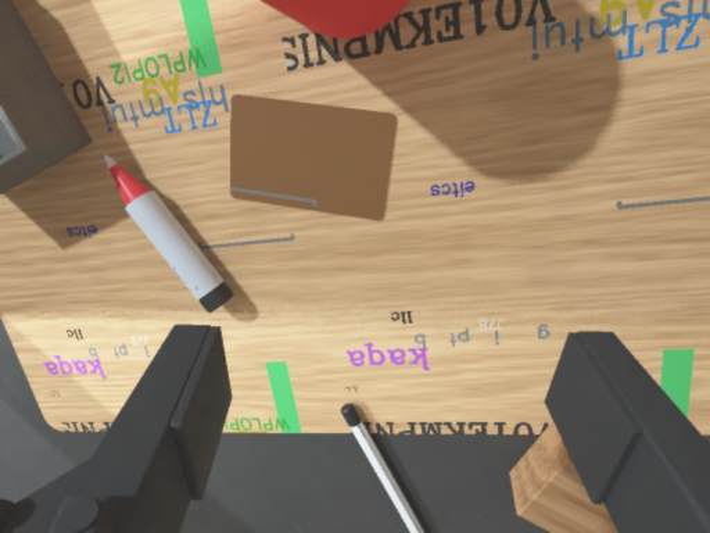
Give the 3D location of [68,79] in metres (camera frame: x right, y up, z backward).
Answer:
(-0.156, 0.101, -0.242)

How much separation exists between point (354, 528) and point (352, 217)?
224 mm

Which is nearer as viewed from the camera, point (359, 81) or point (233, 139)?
point (359, 81)

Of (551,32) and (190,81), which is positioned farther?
(190,81)

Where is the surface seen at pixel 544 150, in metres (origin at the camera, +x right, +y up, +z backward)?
(0.089, 0.055, -0.210)

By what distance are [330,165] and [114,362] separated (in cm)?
20.5

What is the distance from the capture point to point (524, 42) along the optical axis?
0.20 m

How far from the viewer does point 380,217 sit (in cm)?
23.4

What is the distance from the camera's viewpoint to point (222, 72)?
226 mm

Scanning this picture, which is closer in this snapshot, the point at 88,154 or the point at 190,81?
the point at 190,81

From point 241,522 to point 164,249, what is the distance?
0.22 meters

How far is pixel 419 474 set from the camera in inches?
11.34

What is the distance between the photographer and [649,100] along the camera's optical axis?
195mm

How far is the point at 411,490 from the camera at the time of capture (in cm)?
29.4

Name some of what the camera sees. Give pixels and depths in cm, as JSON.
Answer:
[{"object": "pencil", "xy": [380, 467], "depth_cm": 28.0}, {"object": "card", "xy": [311, 156], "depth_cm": 23.0}, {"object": "marker", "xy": [171, 239], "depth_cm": 24.4}]

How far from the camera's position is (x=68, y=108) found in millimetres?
243

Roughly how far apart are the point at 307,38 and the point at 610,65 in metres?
0.14

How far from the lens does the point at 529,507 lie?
24.0 cm
